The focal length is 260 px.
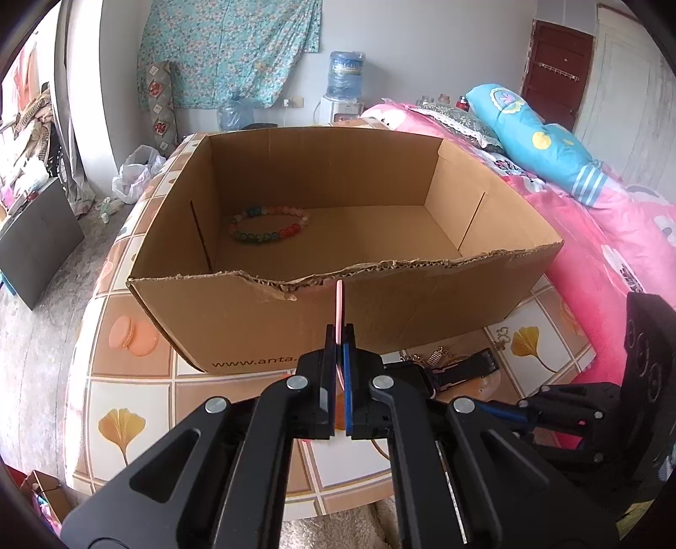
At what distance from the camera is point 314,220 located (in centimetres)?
31.7

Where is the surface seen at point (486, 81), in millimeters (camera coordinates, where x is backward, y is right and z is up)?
(-1842, 1512, 1950)

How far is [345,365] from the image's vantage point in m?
0.09

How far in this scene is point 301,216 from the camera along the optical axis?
317 mm

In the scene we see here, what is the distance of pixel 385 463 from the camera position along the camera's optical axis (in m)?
0.14

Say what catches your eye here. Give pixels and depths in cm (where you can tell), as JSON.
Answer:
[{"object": "bead bracelet", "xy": [268, 224]}, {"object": "cardboard box", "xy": [271, 325], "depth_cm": 13.3}, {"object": "thin pink band", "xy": [338, 304]}, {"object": "tiled table", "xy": [127, 380]}]

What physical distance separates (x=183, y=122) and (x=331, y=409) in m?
2.19

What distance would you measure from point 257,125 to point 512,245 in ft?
5.91

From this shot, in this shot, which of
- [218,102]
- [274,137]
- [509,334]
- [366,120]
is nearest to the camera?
[509,334]

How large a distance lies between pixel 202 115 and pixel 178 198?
198.4 centimetres

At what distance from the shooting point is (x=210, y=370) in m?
0.17

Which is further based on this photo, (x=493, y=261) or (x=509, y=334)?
(x=509, y=334)

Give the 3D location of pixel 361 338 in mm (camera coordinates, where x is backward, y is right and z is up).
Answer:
(-168, 14, -46)

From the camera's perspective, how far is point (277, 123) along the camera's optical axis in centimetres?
177.8

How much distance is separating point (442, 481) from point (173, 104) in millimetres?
2123

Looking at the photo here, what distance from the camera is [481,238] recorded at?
26.0cm

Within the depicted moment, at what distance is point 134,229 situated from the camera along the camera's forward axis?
10.89 inches

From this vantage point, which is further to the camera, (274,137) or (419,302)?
(274,137)
